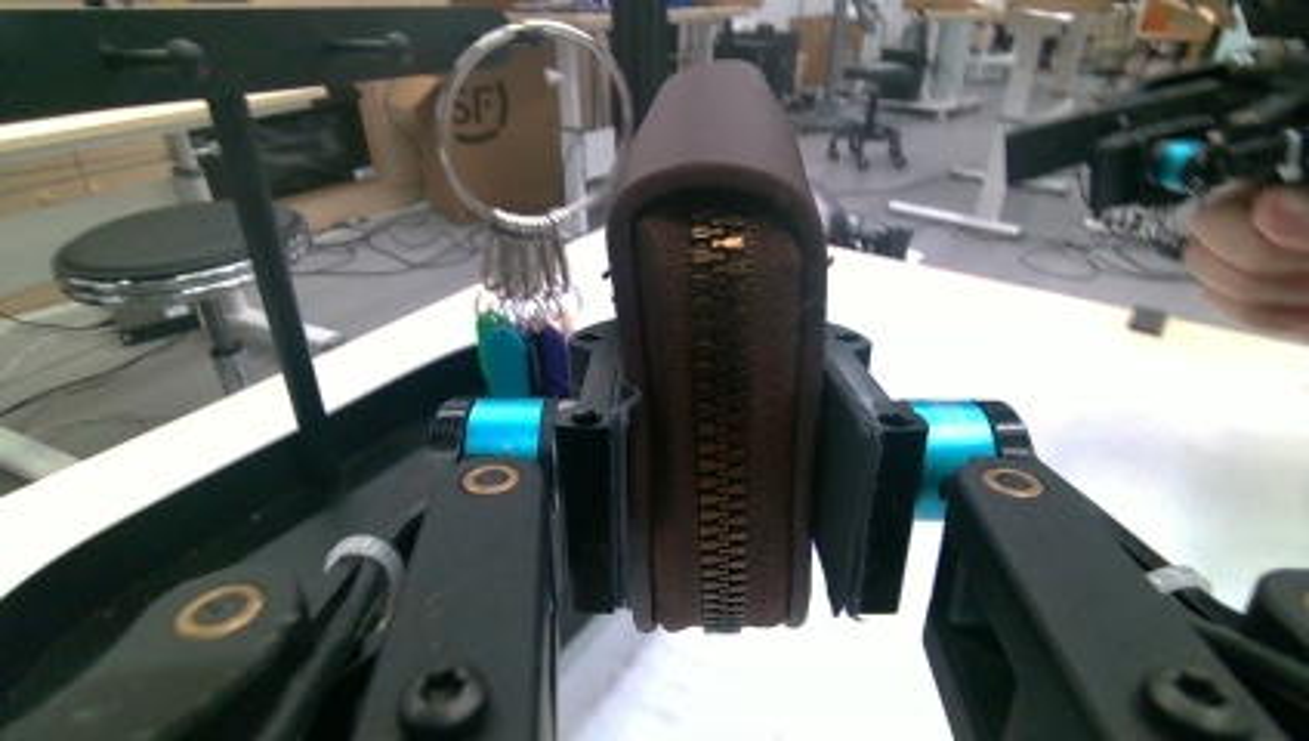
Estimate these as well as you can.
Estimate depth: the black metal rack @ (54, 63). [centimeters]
17.3
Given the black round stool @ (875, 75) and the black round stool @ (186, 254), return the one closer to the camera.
black round stool @ (186, 254)
